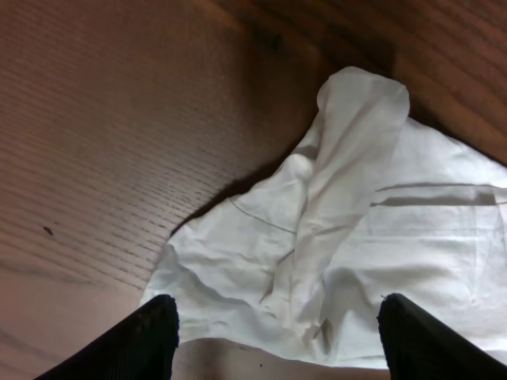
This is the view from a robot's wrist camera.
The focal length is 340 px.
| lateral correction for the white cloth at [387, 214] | right |
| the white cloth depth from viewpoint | 21 centimeters |
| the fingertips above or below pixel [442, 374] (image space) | above |
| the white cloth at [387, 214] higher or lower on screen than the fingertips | higher |
